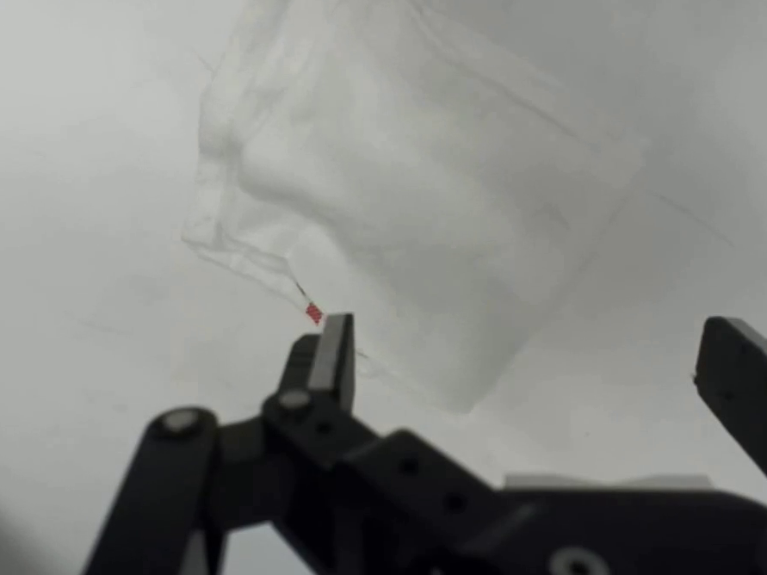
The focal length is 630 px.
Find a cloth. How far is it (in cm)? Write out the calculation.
Location: (410, 190)
Edges: (219, 67), (566, 288)
Apparent size = √((566 - 219)² + (288 - 67)²) = 411 px
True size ≈ 19.0 cm
Distance = focal length · true size / apparent size = 630 · 19.0 / 411 = 29.1 cm
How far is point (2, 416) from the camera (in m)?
0.379
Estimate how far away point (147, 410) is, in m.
0.367
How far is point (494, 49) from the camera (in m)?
0.268
